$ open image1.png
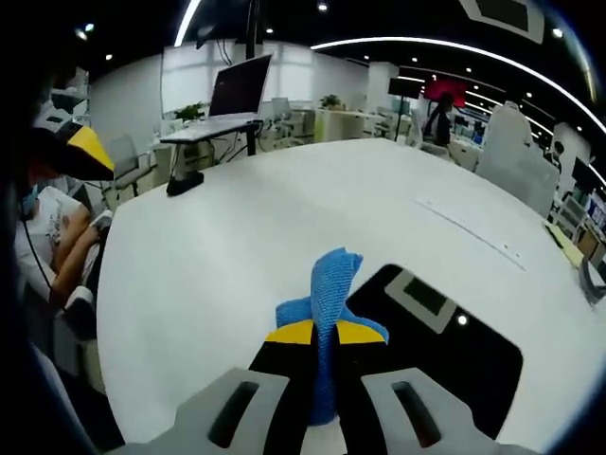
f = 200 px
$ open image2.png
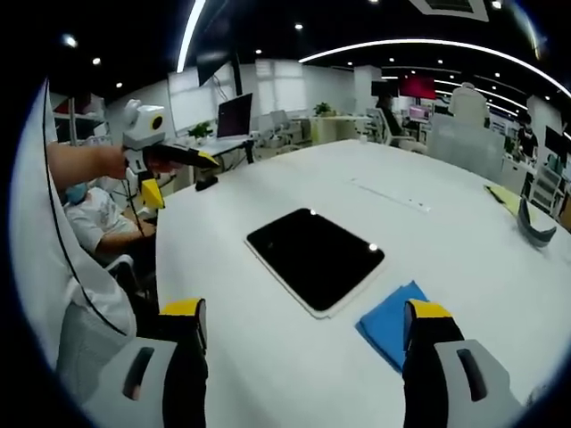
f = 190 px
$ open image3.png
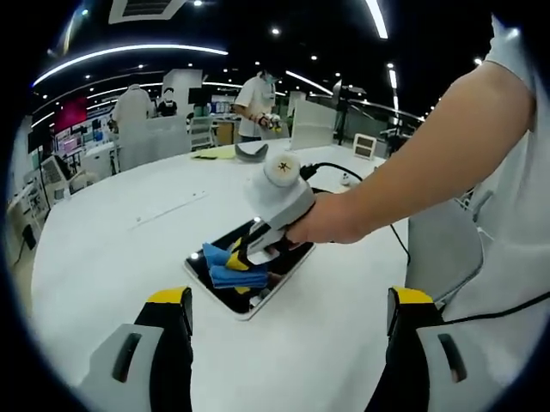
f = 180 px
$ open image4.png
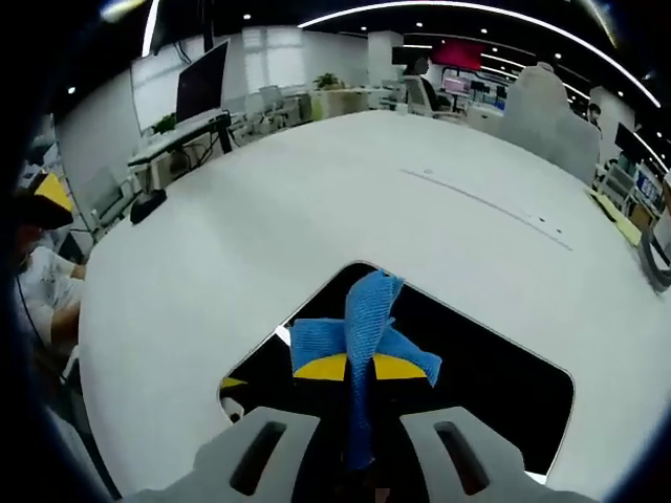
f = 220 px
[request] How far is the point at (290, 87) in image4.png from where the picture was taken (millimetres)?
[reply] 3629
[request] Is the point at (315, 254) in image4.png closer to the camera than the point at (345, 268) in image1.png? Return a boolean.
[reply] false
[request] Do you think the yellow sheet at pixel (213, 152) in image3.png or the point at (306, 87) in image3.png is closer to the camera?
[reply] yellow sheet at pixel (213, 152) in image3.png
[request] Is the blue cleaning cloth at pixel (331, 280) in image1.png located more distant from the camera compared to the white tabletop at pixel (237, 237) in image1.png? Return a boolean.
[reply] false
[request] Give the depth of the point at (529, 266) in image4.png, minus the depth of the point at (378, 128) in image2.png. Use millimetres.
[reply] -3542
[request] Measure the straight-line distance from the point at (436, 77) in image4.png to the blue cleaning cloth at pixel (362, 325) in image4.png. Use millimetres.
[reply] 6267
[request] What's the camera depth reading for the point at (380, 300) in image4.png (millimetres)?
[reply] 124
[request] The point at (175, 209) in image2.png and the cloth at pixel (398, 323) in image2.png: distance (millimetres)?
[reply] 683
